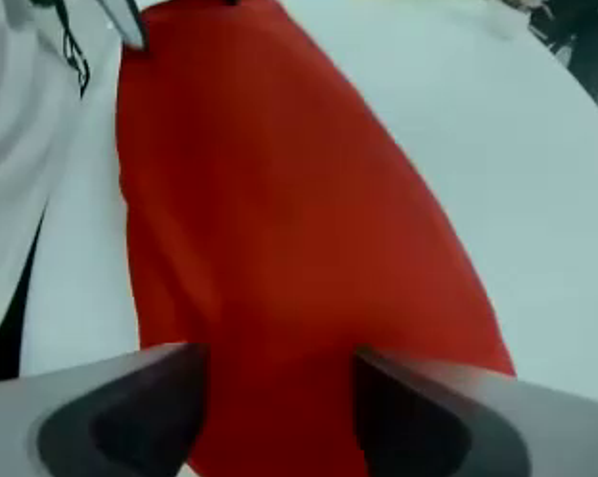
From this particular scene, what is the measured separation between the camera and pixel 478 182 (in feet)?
0.670

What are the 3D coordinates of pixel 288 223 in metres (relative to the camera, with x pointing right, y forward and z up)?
(-0.006, 0.161, 0.008)

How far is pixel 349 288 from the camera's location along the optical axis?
151 millimetres

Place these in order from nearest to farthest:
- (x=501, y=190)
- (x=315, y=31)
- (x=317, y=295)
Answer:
(x=317, y=295)
(x=501, y=190)
(x=315, y=31)

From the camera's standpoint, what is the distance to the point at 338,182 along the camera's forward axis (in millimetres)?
169

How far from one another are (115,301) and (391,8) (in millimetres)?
435

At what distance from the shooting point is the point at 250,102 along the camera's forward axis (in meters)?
0.178

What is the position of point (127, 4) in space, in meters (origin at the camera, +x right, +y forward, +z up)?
(-0.123, 0.149, 0.169)

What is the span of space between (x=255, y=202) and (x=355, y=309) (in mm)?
80

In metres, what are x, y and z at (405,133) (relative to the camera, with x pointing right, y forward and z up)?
(0.087, 0.218, 0.083)

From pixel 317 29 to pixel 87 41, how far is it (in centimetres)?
233.6

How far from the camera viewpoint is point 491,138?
0.224 m

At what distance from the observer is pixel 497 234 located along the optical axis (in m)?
0.188

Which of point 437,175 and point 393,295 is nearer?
point 393,295

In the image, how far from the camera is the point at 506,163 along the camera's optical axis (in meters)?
0.215

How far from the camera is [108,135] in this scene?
0.203 m

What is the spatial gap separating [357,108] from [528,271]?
16.6cm

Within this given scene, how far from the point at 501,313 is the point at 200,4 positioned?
0.331m

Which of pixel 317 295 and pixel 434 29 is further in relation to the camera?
pixel 434 29

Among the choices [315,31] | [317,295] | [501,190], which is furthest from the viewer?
[315,31]

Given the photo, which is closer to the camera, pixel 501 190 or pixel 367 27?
pixel 501 190

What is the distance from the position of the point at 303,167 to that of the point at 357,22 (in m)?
0.248

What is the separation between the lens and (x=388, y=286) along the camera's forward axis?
6.04 inches
